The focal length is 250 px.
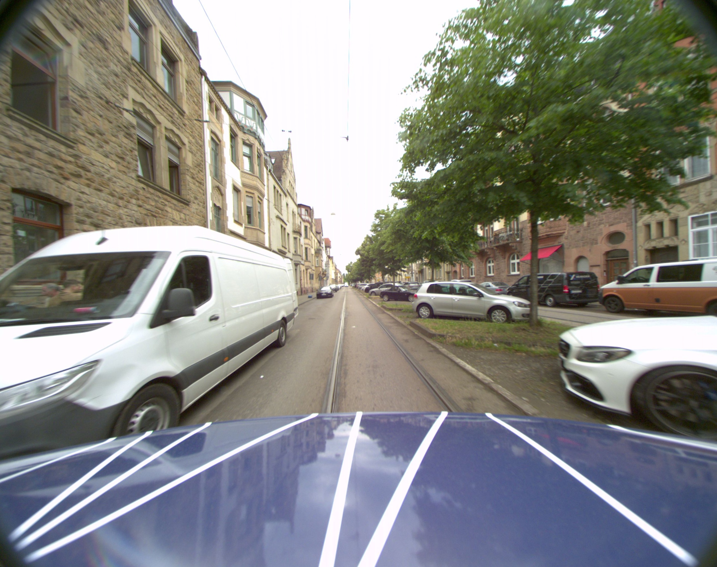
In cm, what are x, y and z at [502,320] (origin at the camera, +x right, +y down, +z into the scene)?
(450, 107, 794)

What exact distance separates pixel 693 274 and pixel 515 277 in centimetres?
1544

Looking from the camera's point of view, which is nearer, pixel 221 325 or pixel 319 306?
pixel 221 325

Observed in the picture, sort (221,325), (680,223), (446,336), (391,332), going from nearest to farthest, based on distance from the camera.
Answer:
(221,325), (446,336), (391,332), (680,223)

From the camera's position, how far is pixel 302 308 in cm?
1939

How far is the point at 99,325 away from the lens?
7.45 feet

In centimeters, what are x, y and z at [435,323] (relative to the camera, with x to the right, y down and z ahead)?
(262, 129, 875)

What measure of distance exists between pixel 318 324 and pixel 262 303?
18.7ft

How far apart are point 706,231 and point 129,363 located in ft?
62.2

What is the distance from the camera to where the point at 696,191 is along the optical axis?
10935 millimetres

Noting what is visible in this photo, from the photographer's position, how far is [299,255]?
106 ft

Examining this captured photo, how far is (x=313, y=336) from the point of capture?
8430 mm

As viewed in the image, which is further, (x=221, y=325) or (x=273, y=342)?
(x=273, y=342)

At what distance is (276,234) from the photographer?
78.9 feet

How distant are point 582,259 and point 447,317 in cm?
1415

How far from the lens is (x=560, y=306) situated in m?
14.4

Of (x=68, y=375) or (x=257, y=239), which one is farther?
(x=257, y=239)

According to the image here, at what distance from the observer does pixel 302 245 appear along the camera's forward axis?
38274 millimetres

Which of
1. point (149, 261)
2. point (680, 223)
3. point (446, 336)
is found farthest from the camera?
point (680, 223)

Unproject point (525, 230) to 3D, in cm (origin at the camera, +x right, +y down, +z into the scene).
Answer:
(1413, -472, 2144)

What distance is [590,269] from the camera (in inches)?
626

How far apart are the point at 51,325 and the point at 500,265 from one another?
2860cm

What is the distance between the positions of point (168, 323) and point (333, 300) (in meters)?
22.6
